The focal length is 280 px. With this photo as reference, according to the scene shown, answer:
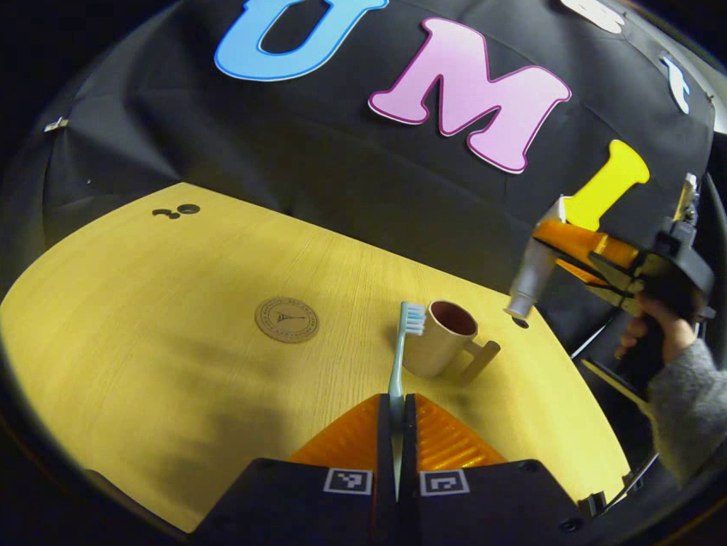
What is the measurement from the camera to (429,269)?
68.0 cm

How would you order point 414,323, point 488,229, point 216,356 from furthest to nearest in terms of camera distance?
point 488,229, point 216,356, point 414,323

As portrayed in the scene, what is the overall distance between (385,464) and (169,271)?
43.5cm

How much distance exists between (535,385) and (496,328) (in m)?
0.172

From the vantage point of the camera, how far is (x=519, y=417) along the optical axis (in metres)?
0.310

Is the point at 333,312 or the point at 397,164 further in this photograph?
the point at 397,164

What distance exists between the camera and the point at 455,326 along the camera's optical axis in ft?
1.169

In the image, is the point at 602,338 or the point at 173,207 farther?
the point at 602,338

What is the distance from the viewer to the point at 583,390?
0.427 metres

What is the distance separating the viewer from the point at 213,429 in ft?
0.643

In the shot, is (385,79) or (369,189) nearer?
(385,79)

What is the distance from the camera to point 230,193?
0.603 meters

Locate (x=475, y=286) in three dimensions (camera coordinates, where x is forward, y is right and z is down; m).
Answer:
(0.675, 0.292, 0.039)

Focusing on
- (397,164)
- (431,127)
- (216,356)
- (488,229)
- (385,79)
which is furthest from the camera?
(488,229)

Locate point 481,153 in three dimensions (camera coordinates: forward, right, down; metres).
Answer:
(0.468, 0.229, -0.278)

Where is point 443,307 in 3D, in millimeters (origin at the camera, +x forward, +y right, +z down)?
(360, 109, 54)

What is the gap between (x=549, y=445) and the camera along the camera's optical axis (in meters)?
0.266

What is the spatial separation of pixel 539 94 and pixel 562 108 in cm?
6.5

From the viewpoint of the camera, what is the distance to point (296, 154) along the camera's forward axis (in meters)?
0.519

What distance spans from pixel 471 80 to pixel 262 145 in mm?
446

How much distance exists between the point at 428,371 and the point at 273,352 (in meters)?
0.206

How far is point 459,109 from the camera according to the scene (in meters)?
0.412

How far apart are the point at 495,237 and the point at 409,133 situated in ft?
1.098
